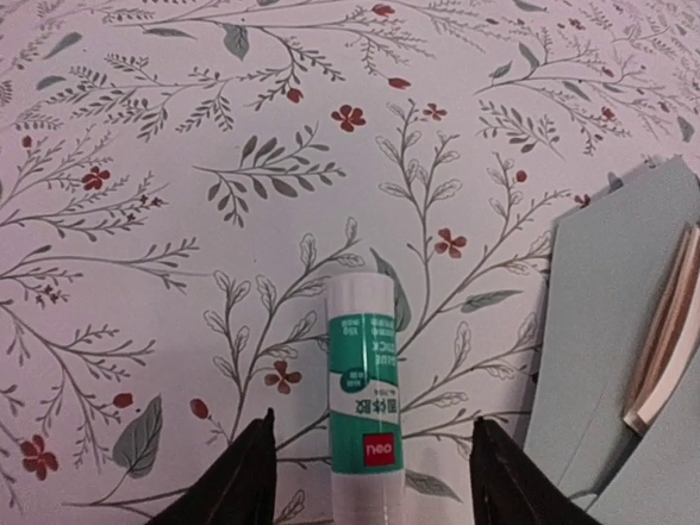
> In the camera image, which way does the gripper travel when it goes straight from the envelope at (x=602, y=347) over to the white-and-teal glue stick at (x=363, y=395): left or right? Answer in JSON.
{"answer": "left"}
> Scanning the image from right to left, is the white-and-teal glue stick at (x=363, y=395) passed before the envelope at (x=602, y=347)? Answer in JSON.
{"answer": "no"}
